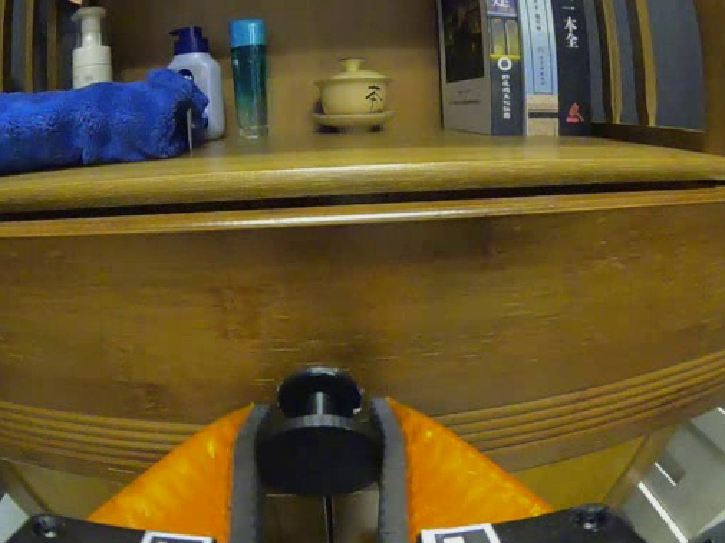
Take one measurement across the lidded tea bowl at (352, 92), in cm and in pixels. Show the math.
Physical size ≈ 6.7 cm
Edge pixels: (317, 95), (388, 95)
Size in the image = 388 - 317 = 71 px
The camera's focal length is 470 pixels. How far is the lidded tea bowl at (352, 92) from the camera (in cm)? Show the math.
Depth = focal length * physical size / size in the image = 470 * 6.7 / 71 = 44.4 cm
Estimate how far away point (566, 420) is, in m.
0.151
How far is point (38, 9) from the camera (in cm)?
33.7
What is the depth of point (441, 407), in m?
0.149
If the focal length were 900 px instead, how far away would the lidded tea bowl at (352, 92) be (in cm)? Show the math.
Depth = focal length * physical size / size in the image = 900 * 6.7 / 71 = 84.9 cm
